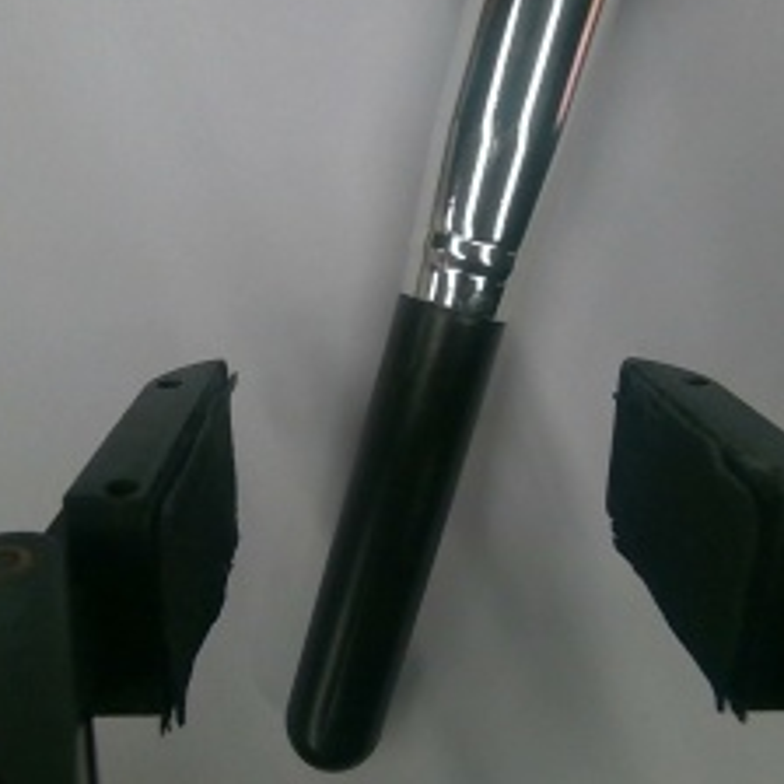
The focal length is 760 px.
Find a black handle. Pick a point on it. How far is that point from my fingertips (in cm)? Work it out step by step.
Where the fingertips would meet: at (415, 408), depth ≈ 11.2 cm
Black handle: at (442, 341), depth ≈ 11.0 cm
Ahead = object depth - fingertip depth = 11.0 - 11.2 = -0.2 cm
Right of the fingertips ≈ 0.4 cm
Down from the fingertips ≈ -1.0 cm
Total distance = sqrt(ahead^2 + right^2 + down^2) = sqrt((-0.2)^2 + 0.4^2 + (-1.0)^2) = 1.1 cm
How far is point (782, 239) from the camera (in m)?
0.121
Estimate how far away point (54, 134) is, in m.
0.125
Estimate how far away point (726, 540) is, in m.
0.071
